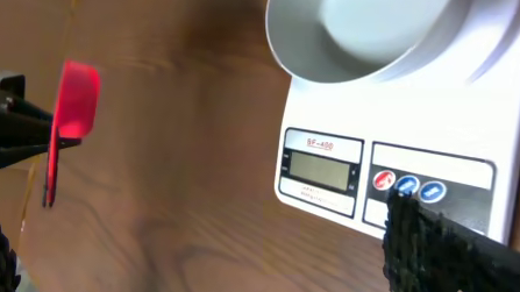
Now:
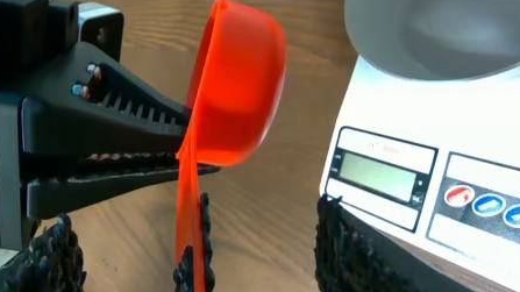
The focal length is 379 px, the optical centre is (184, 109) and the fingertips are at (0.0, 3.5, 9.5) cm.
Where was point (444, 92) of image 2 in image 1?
[363, 89]
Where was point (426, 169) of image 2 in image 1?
[356, 159]
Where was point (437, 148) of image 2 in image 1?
[363, 139]
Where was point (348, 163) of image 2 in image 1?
[295, 161]
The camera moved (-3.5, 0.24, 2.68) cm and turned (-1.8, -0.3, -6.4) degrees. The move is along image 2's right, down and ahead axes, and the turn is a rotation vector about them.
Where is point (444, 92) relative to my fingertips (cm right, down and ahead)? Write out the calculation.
Same point in image 1: (363, 89)
Lens distortion: small
Without the rotation = (363, 89) rotated by (1.8, 0.3, 6.4) degrees = (367, 97)
Shift in x = 367 - 444 = -77 px
Pixels from centre = 367 - 184 = 183 px
Depth = (focal length * move right - pixels from centre * move ahead) / shift = (379 * (-3.5) - 183 * 2.68) / (-77) = (-1326.5 - 490.44) / (-77) = -1816.94 / (-77) = 23.6 cm
Right of the camera ≈ 16.4 cm
Down from the camera ≈ -1.1 cm
Offset = (right, down, depth) - fingertips = (16.4, -1.1, 23.6) - (0.0, 3.5, 9.5) = (16.4, -4.6, 14.1) cm
If I closed now, would that point be between the fingertips? no
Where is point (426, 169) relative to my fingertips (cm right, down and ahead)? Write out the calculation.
Same point in image 1: (356, 159)
Lens distortion: small
Without the rotation = (356, 159) rotated by (1.8, 0.3, 6.4) degrees = (352, 166)
Shift in x = 352 - 426 = -74 px
Pixels from centre = 352 - 184 = 168 px
Depth = (focal length * move right - pixels from centre * move ahead) / shift = (379 * (-3.5) - 168 * 2.68) / (-74) = (-1326.5 - 450.24) / (-74) = -1776.74 / (-74) = 24.0 cm
Right of the camera = (x - centre x) * depth / focal length = (426 - 184) * 24.0 / 379 = 15.3 cm
Down from the camera = (y - centre y) * depth / focal length = (169 - 109) * 24.0 / 379 = 3.8 cm
Offset = (right, down, depth) - fingertips = (15.3, 3.8, 24.0) - (0.0, 3.5, 9.5) = (15.3, 0.3, 14.5) cm
If I closed now, would that point be between the fingertips? no
